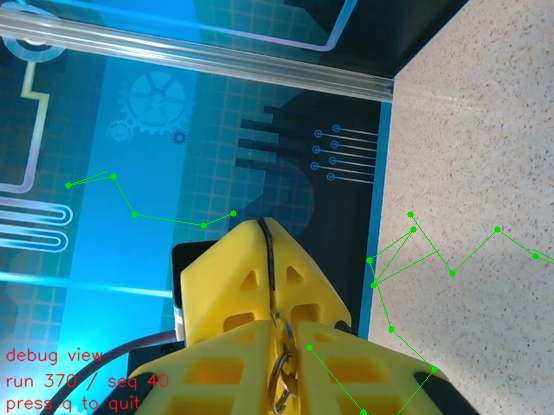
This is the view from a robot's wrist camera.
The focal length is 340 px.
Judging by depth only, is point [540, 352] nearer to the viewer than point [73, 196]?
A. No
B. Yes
B
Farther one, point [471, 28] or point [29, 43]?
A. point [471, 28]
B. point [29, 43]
B
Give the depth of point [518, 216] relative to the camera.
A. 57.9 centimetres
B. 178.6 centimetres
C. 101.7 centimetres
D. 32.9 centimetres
D
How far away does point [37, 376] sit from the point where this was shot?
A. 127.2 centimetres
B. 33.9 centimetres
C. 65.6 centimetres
C
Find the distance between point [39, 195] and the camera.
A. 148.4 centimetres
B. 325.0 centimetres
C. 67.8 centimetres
C
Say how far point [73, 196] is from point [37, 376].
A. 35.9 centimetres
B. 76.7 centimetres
A
